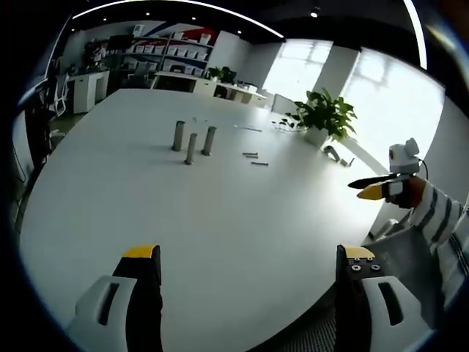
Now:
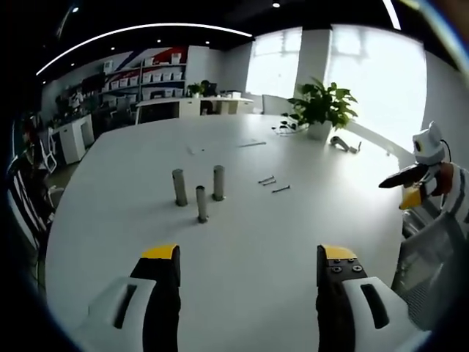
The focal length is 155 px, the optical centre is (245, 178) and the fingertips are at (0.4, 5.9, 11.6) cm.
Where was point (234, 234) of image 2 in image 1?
[208, 178]
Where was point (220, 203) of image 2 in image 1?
[206, 157]
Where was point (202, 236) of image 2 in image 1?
[183, 173]
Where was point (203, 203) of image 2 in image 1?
[192, 147]
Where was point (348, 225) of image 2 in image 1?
[314, 218]
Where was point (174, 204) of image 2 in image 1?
[169, 148]
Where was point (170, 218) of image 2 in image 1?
[161, 158]
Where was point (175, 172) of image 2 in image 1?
[178, 123]
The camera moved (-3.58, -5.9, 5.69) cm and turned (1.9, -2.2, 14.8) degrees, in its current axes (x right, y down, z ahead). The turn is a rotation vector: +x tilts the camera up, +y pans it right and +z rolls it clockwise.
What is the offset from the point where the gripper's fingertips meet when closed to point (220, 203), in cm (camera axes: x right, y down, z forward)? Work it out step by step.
Match in image 1: (206, 157)
Lens distortion: small
Corrected for the turn = (206, 157) rotated by (-1.9, 2.2, -14.8) degrees = (209, 172)
Disparity in y = 172 − 203 = -31 px
Pixels from centre = 172 − 178 = -6 px
Depth = (focal length × move down − pixels from centre × move ahead) / disparity = (155 × (-5.9) − (-6) × 5.69) / (-31) = (-914.5 − (-34.14)) / (-31) = -880.36 / (-31) = 28.4 cm
Right of the camera = (x − centre x) × depth / focal length = (220 − 245) × 28.4 / 155 = -4.6 cm
Down from the camera = (y − centre y) × depth / focal length = (203 − 178) × 28.4 / 155 = 4.6 cm
Offset = (right, down, depth) − fingertips = (-4.6, 4.6, 28.4) − (0.4, 5.9, 11.6) = (-5.0, -1.3, 16.8) cm
Between the fingers? no
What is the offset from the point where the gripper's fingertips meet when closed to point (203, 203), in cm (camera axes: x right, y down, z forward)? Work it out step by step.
Match in image 1: (192, 147)
Lens distortion: small
Corrected for the turn = (192, 147) rotated by (-1.9, 2.2, -14.8) degrees = (193, 166)
Disparity in y = 166 − 203 = -37 px
Pixels from centre = 166 − 178 = -12 px
Depth = (focal length × move down − pixels from centre × move ahead) / disparity = (155 × (-5.9) − (-12) × 5.69) / (-37) = (-914.5 − (-68.28)) / (-37) = -846.22 / (-37) = 22.9 cm
Right of the camera ≈ -6.4 cm
Down from the camera ≈ 3.7 cm
Offset = (right, down, depth) − fingertips = (-6.4, 3.7, 22.9) − (0.4, 5.9, 11.6) = (-6.8, -2.2, 11.3) cm
Between the fingers? no
